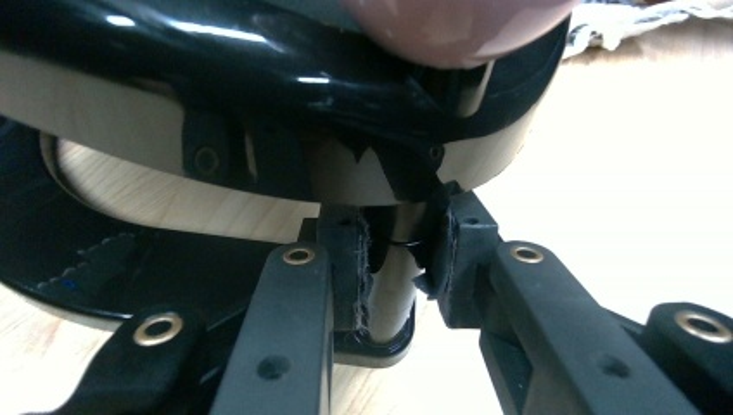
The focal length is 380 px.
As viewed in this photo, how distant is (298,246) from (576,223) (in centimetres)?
15.4

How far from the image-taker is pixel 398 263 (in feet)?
0.302

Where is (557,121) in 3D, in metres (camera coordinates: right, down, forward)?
(0.115, -0.052, 0.224)

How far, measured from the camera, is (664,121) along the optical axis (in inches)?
9.05

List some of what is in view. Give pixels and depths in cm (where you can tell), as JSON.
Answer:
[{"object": "short post", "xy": [391, 300], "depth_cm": 10.0}, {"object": "pink ball", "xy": [458, 26]}]

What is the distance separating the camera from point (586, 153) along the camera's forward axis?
210 millimetres

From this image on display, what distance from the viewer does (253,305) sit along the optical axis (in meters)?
0.063

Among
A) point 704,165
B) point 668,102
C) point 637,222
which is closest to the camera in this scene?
point 637,222

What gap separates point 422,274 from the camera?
0.096 metres

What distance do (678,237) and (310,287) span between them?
0.196 meters

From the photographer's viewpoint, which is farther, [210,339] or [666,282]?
[666,282]

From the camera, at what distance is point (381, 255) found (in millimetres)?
92

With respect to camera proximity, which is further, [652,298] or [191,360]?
[652,298]

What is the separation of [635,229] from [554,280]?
0.147 metres

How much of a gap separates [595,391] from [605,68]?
11.10 inches

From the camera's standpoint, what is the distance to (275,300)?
6.5 centimetres

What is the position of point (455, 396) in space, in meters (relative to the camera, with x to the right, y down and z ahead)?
(0.034, 0.073, 0.143)

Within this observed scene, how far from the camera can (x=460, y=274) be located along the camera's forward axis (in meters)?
0.084
